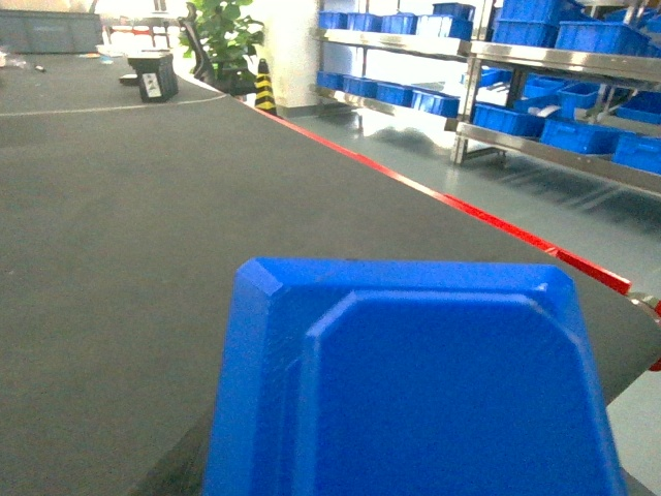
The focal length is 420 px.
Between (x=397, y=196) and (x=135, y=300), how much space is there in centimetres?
45.4

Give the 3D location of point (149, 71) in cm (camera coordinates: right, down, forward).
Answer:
(-58.8, -57.8, 128.3)

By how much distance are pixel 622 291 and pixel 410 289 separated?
57.6 centimetres

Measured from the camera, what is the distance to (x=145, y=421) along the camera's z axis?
31.9cm

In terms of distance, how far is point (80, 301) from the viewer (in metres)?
0.444

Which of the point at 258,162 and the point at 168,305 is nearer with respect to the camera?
the point at 168,305

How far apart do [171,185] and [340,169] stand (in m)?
0.320

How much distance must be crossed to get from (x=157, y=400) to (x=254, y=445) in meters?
0.317

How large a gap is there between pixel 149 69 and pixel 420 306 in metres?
1.480

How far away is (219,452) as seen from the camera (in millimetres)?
72

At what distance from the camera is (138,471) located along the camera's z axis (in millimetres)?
285

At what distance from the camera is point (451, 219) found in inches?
25.86

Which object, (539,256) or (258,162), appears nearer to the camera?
(539,256)

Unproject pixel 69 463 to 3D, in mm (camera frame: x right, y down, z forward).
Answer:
(-187, 143, 288)

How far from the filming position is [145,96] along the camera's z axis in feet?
4.321

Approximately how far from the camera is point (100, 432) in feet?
1.013

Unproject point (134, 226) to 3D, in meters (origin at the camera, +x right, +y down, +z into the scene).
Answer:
(-0.294, -0.045, 0.599)

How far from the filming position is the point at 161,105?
1281 mm

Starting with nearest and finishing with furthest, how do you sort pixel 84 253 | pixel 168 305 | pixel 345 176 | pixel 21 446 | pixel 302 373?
pixel 302 373, pixel 21 446, pixel 168 305, pixel 84 253, pixel 345 176

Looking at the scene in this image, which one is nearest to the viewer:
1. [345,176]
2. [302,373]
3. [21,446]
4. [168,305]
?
[302,373]

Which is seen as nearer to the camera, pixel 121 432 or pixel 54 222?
pixel 121 432

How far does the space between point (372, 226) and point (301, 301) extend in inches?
22.00

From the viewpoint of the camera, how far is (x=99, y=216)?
0.625m
